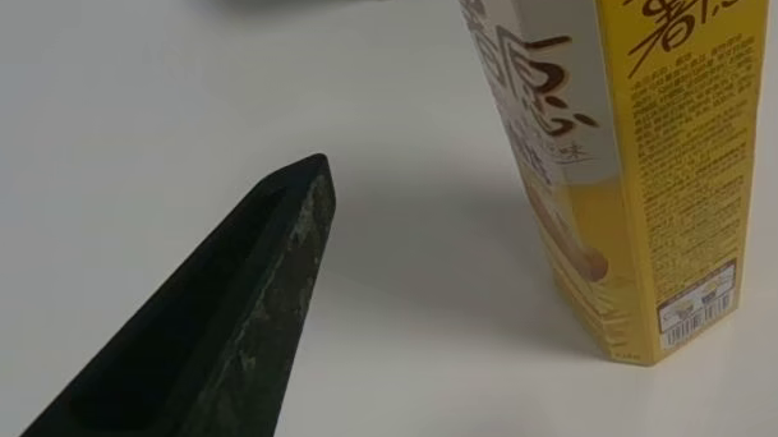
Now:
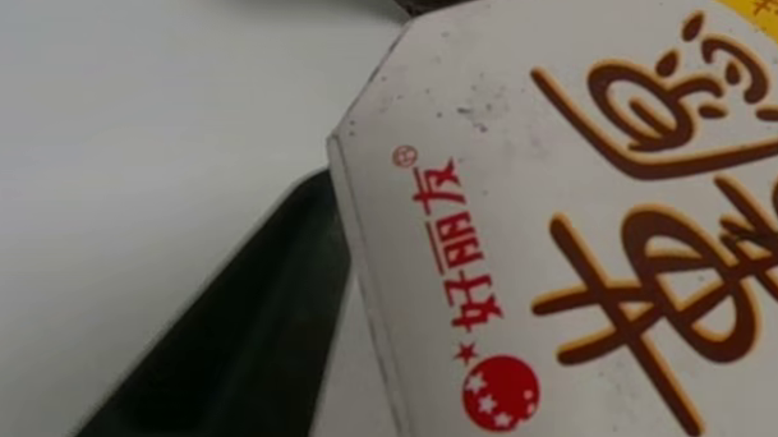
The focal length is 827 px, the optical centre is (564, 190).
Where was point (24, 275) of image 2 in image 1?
[138, 257]
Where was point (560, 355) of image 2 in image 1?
out of view
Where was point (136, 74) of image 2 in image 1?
[178, 94]
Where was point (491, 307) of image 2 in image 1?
out of view
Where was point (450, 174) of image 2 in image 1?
out of view
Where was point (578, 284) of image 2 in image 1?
out of view
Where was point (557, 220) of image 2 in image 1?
out of view
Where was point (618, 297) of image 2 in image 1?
out of view
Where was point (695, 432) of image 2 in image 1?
out of view
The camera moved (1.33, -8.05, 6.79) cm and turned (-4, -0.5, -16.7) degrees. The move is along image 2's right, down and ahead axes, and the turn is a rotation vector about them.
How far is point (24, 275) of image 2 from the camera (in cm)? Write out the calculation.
In image 1: (138, 257)
Lens distortion: small
With the camera's turn undone = (138, 257) rotated by (4, 0.5, 16.7) degrees = (153, 76)
Disparity in y = 76 - 275 = -199 px
Pixels from centre = 76 - 190 = -114 px
Depth = (focal length · move down - pixels from centre · move ahead) / disparity = (827 · (-8.05) - (-114) · 6.79) / (-199) = (-6657.35 - (-774.06)) / (-199) = -5883.29 / (-199) = 29.6 cm
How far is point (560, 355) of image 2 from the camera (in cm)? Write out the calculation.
In image 1: out of view, so can't triangulate
Depth ≈ 6.6 cm
